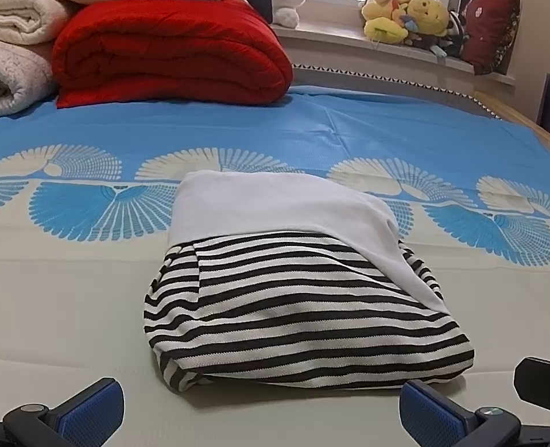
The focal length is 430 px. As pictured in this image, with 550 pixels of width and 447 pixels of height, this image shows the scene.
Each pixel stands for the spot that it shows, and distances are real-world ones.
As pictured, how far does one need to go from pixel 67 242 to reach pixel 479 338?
1.581ft

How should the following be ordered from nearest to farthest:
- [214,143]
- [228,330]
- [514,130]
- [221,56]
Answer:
[228,330] < [214,143] < [221,56] < [514,130]

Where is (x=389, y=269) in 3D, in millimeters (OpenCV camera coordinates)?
(106, 41, 384)

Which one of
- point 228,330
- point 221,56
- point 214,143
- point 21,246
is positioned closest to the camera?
point 228,330

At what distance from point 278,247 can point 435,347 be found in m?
0.16

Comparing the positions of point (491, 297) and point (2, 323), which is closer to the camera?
point (2, 323)

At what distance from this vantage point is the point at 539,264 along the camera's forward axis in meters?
0.55

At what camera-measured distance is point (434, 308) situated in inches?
14.34

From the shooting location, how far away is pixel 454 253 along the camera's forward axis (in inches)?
21.40

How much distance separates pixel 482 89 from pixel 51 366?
1648mm

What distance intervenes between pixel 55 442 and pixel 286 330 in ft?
0.87

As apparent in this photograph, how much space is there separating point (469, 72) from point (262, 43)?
91.9 centimetres

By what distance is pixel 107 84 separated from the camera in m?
0.92

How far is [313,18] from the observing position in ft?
5.60

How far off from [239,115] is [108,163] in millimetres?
350

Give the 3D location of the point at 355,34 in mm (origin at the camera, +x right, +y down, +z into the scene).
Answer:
(297, -708, 1458)

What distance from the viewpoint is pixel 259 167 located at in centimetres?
69.8

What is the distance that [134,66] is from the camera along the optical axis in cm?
90.1

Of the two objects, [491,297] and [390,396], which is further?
[491,297]

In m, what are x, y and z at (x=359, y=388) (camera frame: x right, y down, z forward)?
(0.071, 0.135, 0.330)

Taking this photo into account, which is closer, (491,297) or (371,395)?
(371,395)

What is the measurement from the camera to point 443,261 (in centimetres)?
52.3

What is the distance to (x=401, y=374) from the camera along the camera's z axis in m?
0.33
